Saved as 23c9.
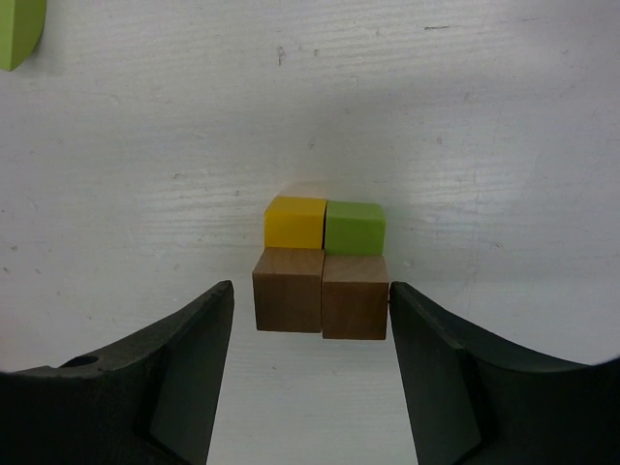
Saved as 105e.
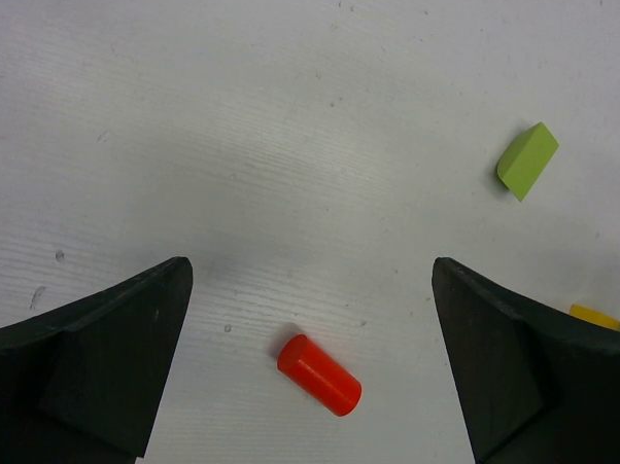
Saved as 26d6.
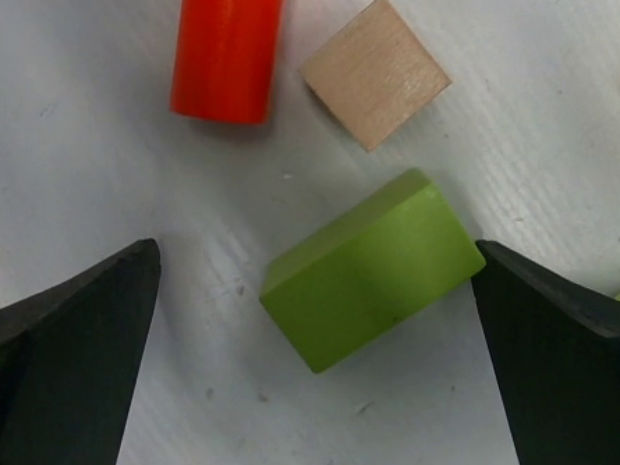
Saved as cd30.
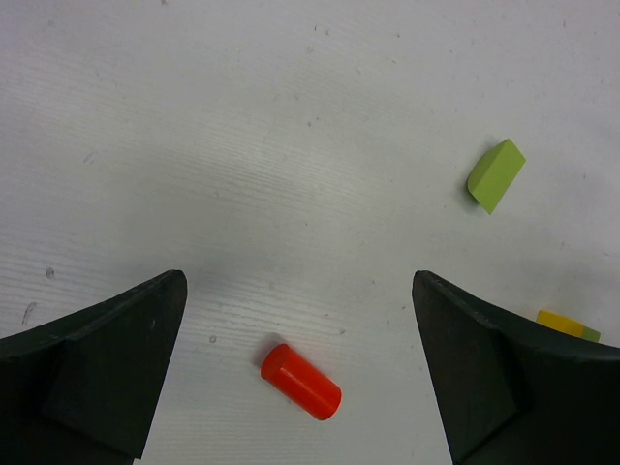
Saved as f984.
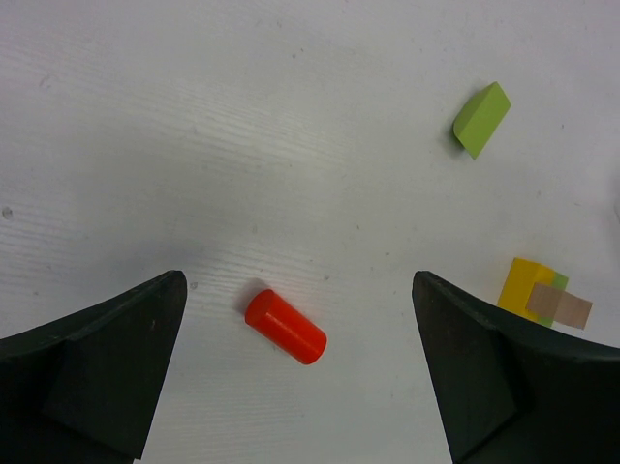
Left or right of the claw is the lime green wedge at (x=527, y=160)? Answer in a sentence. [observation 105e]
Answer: For the lime green wedge at (x=527, y=160), it's right.
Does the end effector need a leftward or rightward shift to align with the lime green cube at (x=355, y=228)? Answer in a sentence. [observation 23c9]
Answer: For the lime green cube at (x=355, y=228), it's right.
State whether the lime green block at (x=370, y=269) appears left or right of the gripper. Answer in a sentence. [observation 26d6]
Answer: It's right for the lime green block at (x=370, y=269).
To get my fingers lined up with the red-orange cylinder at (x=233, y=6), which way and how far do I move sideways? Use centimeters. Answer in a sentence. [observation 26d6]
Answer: I'd say 2.0 centimetres to the left.
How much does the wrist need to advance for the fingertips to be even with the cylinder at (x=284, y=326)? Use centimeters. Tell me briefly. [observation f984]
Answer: Around 2.6 centimetres forward.
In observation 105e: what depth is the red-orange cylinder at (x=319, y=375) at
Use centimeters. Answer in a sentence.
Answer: I'd estimate 22.6 centimetres.
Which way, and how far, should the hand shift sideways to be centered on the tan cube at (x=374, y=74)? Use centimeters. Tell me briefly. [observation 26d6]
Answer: Looks like 1.2 centimetres to the right.
